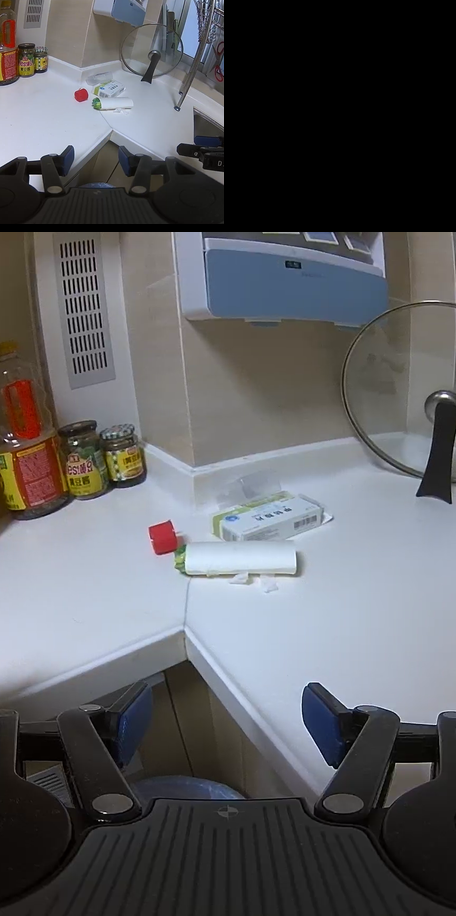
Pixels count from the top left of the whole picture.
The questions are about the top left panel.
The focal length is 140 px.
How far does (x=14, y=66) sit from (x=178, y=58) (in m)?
0.80

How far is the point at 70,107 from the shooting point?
38.3 cm

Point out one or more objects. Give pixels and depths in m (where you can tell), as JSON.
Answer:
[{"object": "glass pot lid", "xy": [151, 51]}, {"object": "white counter", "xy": [33, 119], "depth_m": 0.308}, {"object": "red cap", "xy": [81, 95], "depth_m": 0.408}, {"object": "dish rack leg", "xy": [189, 80], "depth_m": 0.491}]

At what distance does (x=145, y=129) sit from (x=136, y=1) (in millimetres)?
474

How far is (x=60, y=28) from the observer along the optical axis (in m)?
0.46

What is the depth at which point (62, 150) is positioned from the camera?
0.868 ft

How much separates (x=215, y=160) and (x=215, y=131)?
0.67 meters

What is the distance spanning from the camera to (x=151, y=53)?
0.64m

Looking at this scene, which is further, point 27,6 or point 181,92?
point 181,92

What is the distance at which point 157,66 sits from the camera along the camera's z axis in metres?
0.80

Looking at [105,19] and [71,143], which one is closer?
[71,143]

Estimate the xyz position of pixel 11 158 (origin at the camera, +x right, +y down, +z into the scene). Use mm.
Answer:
(-185, 87, 208)

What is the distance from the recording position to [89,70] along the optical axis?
0.51 meters

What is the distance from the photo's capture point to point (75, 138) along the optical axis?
0.985 ft

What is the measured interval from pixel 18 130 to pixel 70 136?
121 mm

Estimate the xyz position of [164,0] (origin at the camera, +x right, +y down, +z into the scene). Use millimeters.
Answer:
(335, -654, 620)

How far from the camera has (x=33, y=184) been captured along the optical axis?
0.18 meters

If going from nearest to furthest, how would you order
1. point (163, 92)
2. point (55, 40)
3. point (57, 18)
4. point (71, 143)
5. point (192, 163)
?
1. point (71, 143)
2. point (192, 163)
3. point (57, 18)
4. point (55, 40)
5. point (163, 92)
